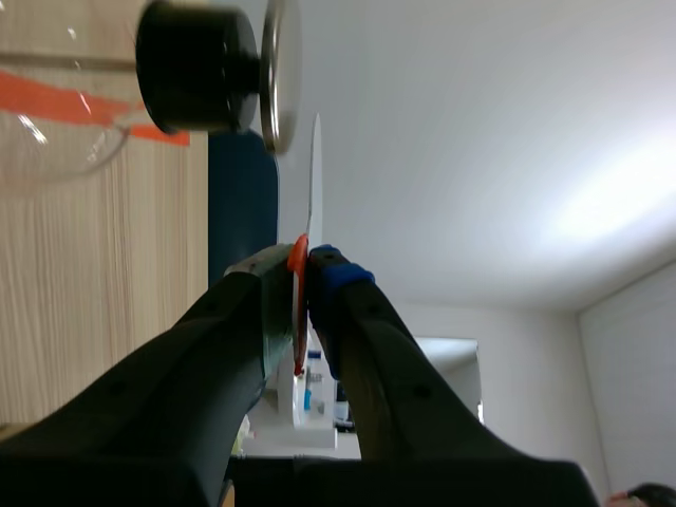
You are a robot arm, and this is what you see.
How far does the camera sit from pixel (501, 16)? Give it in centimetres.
Looks like 100.9 cm.
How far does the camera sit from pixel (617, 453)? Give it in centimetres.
Looks like 230.0 cm.
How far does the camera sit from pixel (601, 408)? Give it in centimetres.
Looks like 245.7 cm.
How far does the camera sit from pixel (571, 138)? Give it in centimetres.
Looks like 137.5 cm.
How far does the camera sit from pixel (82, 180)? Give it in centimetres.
Looks like 26.7 cm.
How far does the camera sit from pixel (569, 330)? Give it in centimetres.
Looks like 272.1 cm.
